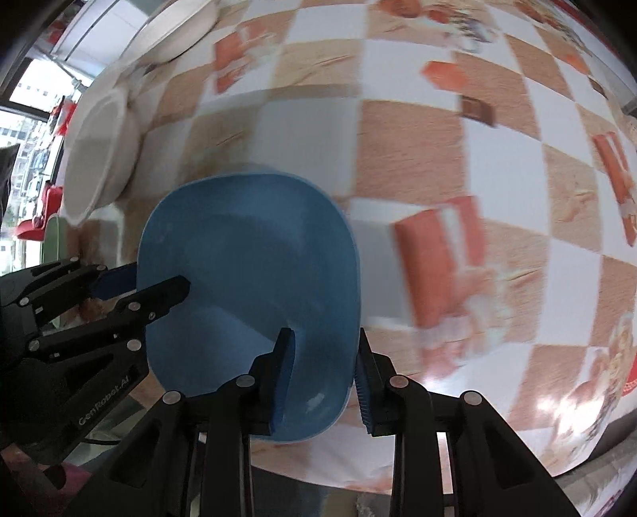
Between point <167, 127> and the tablecloth at <457, 158>, the more distant from the lens is point <167, 127>.
The picture puts point <260, 411> at a depth of 65 millimeters.
The z-distance from the camera to point <247, 300> is 142 millimeters.
In the real scene, point <276, 448> and the tablecloth at <457, 158> are separated by 254 millimeters, point to point.
The segment joining point <167, 127> and point <247, 300> has a length of 204 millimeters.
Point <254, 304> lies at a distance from point <260, 411> of about 81 millimeters.
